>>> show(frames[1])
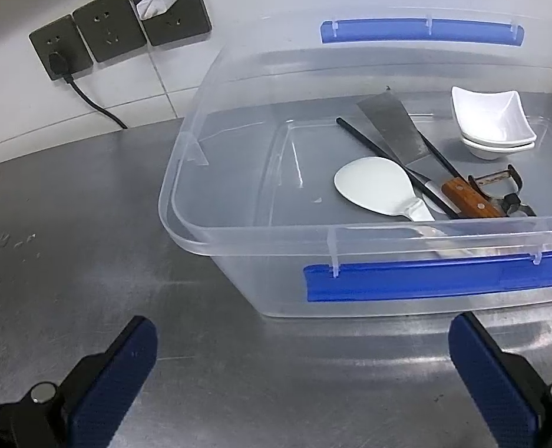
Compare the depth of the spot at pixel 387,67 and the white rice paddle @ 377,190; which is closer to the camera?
the white rice paddle @ 377,190
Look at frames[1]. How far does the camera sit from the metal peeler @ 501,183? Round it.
approximately 32 cm
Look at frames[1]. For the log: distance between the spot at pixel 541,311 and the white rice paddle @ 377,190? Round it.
approximately 19 cm
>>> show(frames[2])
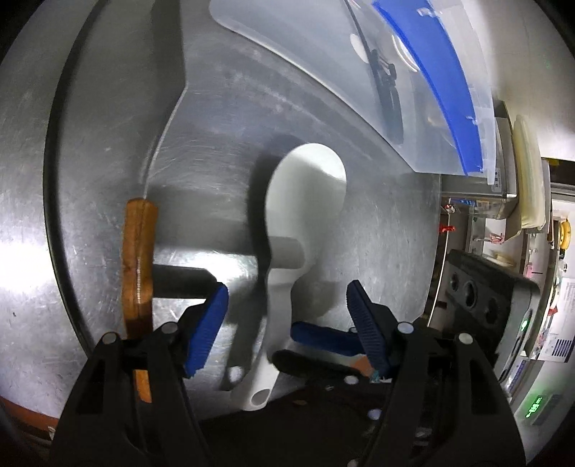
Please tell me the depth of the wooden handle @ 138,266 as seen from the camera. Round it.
approximately 8 cm
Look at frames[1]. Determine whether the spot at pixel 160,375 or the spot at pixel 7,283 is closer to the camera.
the spot at pixel 160,375
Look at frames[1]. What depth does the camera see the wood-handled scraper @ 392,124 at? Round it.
approximately 39 cm
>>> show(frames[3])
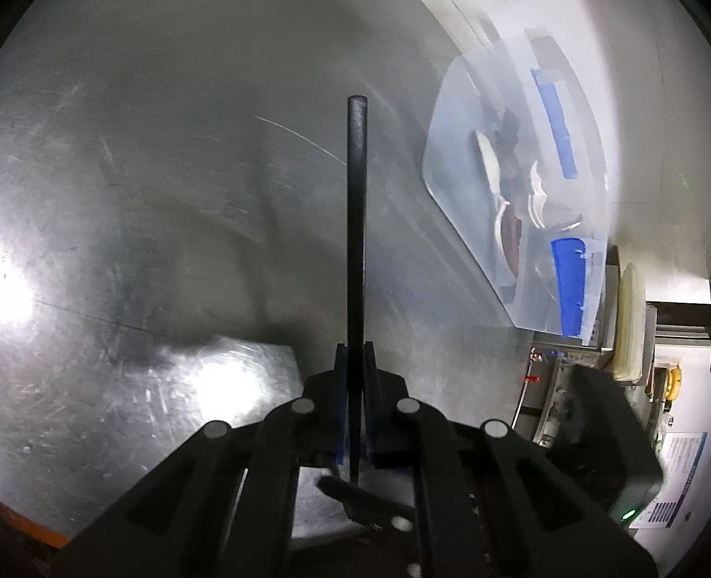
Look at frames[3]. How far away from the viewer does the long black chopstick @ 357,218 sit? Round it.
approximately 9 cm
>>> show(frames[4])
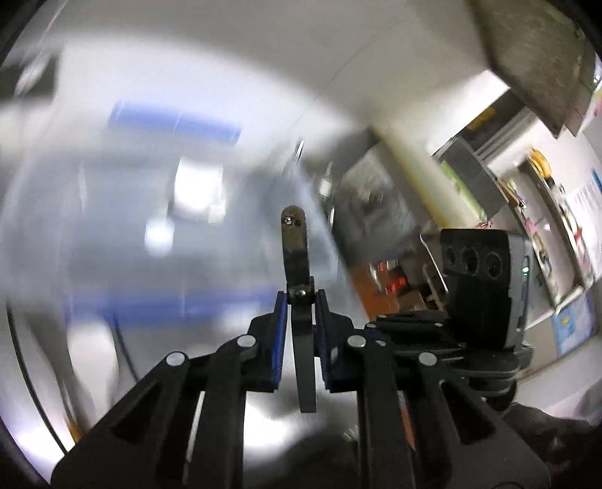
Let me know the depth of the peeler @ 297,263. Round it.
approximately 12 cm
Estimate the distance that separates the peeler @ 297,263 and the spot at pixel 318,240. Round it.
approximately 22 cm
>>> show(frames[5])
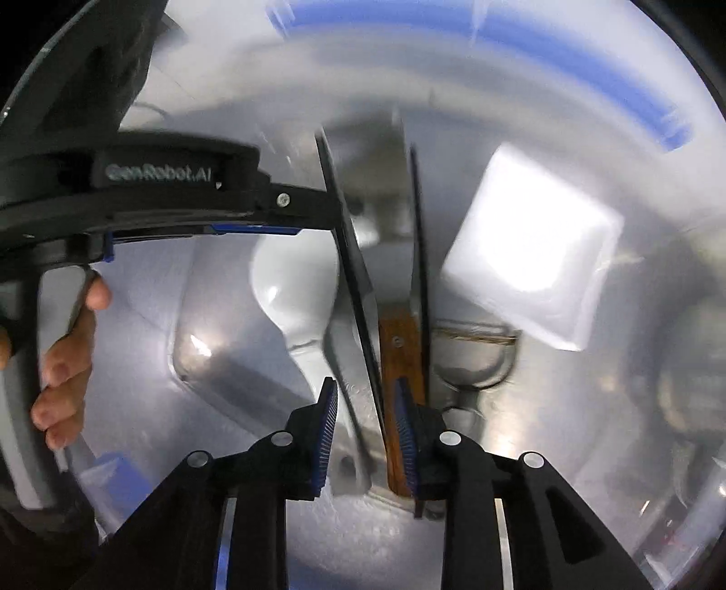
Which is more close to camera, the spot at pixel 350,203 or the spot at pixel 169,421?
the spot at pixel 350,203
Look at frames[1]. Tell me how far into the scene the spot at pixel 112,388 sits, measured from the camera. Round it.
approximately 8 cm
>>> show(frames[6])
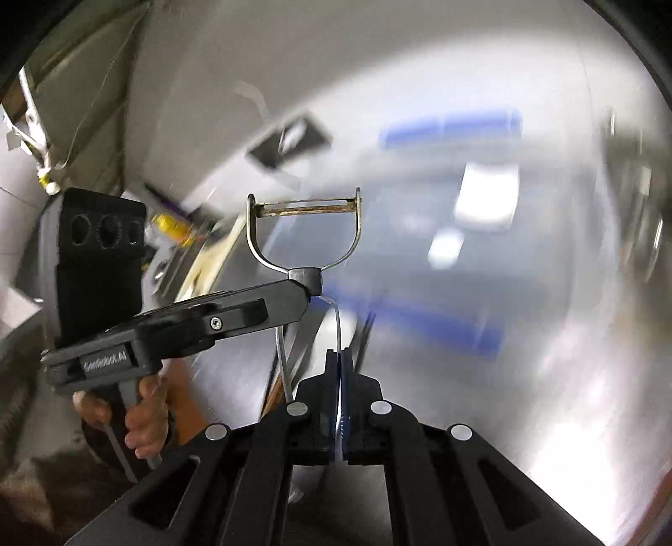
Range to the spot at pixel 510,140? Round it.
approximately 30 cm
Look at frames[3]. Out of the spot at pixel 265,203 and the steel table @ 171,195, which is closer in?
the steel table @ 171,195
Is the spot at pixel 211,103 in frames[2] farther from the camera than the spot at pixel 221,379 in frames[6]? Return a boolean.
false
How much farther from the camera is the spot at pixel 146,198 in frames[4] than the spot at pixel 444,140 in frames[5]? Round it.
17 cm
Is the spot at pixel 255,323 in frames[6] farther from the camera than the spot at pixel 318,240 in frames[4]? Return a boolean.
false
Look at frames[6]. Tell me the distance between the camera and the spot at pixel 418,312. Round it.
approximately 32 cm
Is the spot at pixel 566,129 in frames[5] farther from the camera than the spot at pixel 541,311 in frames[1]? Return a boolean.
false
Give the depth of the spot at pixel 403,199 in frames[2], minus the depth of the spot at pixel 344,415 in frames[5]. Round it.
13 cm
